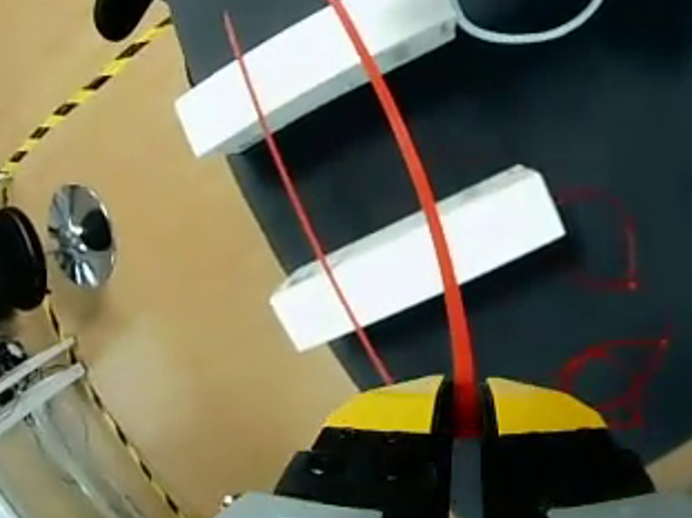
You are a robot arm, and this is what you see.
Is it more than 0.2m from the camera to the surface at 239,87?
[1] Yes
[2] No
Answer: 1
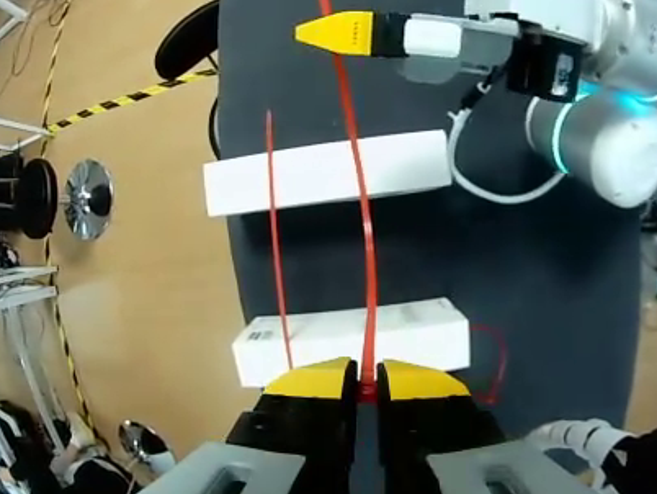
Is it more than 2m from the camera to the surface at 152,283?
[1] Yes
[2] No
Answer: 2
